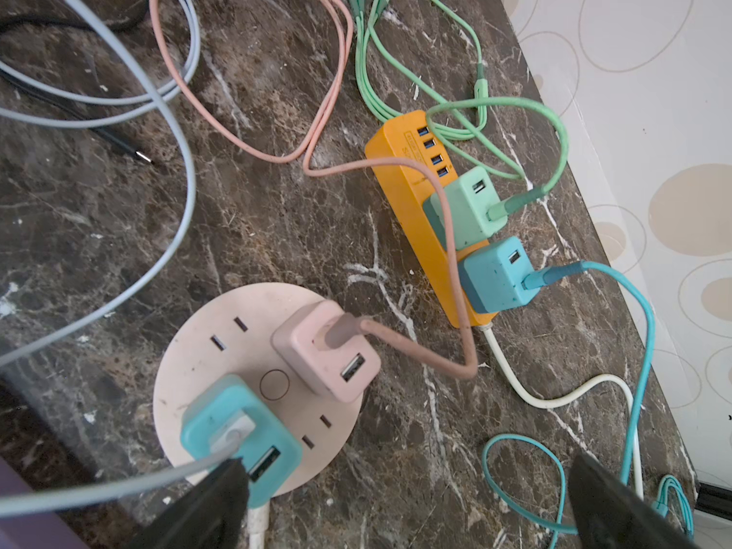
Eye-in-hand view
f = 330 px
(1) If the gripper's shell got scuffed by the teal plug near (497, 267), which side, left or right in the camera's view, would the scuff most likely be on?
Solution: right
(2) If the teal plug near (497, 267) were pushed directly away from the purple power strip near (28, 548), would it move to the left or right in the image?
Solution: right
(3) Suppose the robot wants the purple power strip near (28, 548) dead centre in its view. Should it rotate the camera right or left?
Solution: left
(4) If a photographer sorted just the purple power strip near (28, 548) and the teal plug near (497, 267) into near and far layers, would the purple power strip near (28, 548) go in the foreground or the background?
Solution: the foreground
